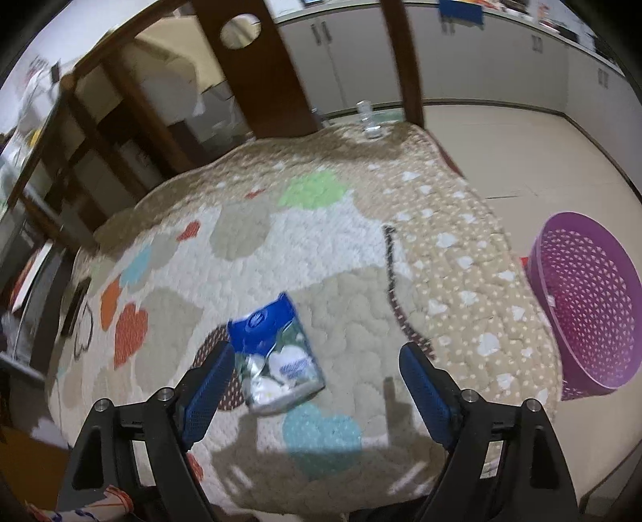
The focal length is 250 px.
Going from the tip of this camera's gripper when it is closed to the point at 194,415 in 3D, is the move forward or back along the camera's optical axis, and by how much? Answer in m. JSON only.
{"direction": "back", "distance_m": 0.064}

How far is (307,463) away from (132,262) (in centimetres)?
41.0

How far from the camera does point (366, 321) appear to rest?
174mm

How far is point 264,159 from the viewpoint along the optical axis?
327 mm

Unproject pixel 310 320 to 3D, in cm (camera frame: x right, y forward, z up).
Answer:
(-0.4, 18.7, -3.3)

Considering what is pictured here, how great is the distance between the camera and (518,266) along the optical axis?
14.6 cm

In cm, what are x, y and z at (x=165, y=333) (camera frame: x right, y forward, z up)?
(-16.2, 22.6, -6.1)

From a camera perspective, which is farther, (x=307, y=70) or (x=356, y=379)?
(x=307, y=70)

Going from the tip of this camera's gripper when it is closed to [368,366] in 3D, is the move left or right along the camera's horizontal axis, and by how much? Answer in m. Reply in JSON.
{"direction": "right", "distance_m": 0.034}

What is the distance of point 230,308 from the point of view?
218mm

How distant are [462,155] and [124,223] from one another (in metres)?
1.22

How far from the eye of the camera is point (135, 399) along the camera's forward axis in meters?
0.19

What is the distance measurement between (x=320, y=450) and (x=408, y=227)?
0.19 m

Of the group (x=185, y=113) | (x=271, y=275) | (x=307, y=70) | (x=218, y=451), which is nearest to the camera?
(x=218, y=451)

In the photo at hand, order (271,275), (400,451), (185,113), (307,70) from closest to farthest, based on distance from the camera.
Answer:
(400,451) → (271,275) → (185,113) → (307,70)

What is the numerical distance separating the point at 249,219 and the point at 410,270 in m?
0.19

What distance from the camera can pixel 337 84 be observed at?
1.12 metres

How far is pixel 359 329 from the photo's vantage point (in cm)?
17.2

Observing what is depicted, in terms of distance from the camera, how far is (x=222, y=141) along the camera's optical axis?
1.08 metres

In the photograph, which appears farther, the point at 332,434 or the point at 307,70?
the point at 307,70

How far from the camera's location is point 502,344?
0.12m

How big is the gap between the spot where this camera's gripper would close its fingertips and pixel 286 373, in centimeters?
3.1

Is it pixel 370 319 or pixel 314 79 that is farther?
pixel 314 79

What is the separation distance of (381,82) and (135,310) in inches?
62.42

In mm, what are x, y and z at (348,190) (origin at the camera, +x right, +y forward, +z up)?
(36, 256, 95)

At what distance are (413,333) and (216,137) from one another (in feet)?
4.34

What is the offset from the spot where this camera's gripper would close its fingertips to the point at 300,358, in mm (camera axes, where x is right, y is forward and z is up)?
(-11, 16, -13)
